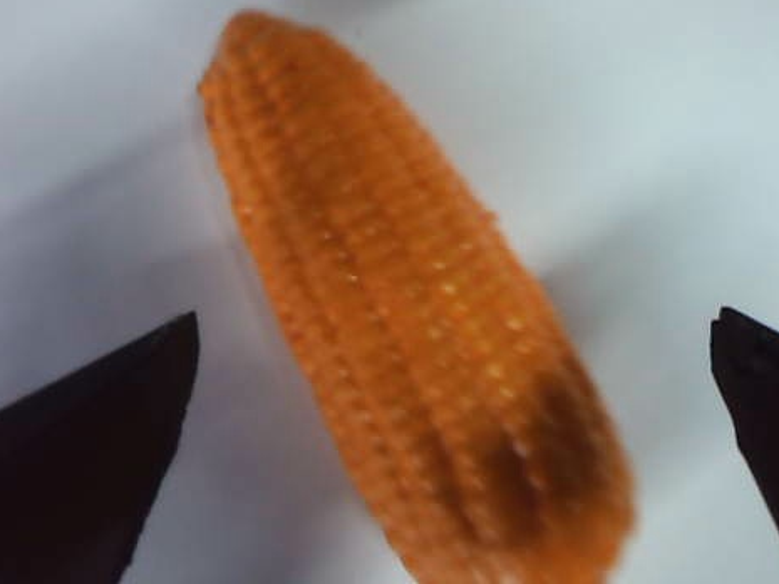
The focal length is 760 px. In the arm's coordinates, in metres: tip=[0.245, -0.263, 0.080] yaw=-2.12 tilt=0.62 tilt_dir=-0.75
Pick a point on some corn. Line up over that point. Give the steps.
Corn: pixel (412, 318)
Going straight down, the gripper lands at: (450, 339)
Error right in the image ≈ -0.007 m
Error up in the image ≈ 0.004 m
Image right, in the arm's axes = (cos(yaw), sin(yaw)) = (cos(-2.12), sin(-2.12)) = (-0.522, -0.853)
Image up, in the arm's axes = (-sin(yaw), cos(yaw)) = (0.853, -0.522)
Move = error right × image right + error up × image up = -0.007 × (-0.522, -0.853) + 0.004 × (0.853, -0.522) = (0.007, 0.004) m
Goal = tip + move = (0.245, -0.263) + (0.007, 0.004) = (0.252, -0.259) m
Length of the move = √(0.007² + 0.004²) = 0.008 m
Lined up already (within 0.02 m)? 0.008 < 0.02, so yes
